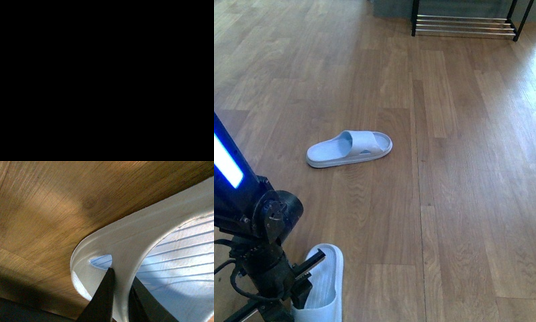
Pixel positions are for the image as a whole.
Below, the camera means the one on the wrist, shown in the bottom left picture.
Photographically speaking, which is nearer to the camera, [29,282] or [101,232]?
[101,232]

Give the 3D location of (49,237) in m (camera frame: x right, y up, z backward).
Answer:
(-0.064, 0.006, -0.149)

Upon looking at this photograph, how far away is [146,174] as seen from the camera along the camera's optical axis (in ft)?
0.285

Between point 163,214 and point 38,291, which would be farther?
point 38,291

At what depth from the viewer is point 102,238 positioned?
0.398 feet

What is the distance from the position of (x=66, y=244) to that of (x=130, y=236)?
8.6 centimetres

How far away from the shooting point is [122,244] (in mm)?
98

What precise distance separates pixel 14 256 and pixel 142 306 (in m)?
0.200

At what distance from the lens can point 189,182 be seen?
3.39 inches

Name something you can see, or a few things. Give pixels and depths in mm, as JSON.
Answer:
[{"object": "white strap", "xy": [123, 255], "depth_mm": 89}]

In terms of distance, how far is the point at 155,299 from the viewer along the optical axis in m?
0.067

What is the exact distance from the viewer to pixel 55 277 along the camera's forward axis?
0.751 feet

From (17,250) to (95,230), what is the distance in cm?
12.4

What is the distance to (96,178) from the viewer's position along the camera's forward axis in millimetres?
93

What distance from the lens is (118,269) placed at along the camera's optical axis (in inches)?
3.39

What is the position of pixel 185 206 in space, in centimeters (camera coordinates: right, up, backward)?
(5.0, 2.3, -8.4)

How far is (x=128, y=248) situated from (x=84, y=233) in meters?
0.062

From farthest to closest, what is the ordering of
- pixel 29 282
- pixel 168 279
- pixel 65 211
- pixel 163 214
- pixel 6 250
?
pixel 29 282 → pixel 6 250 → pixel 168 279 → pixel 65 211 → pixel 163 214
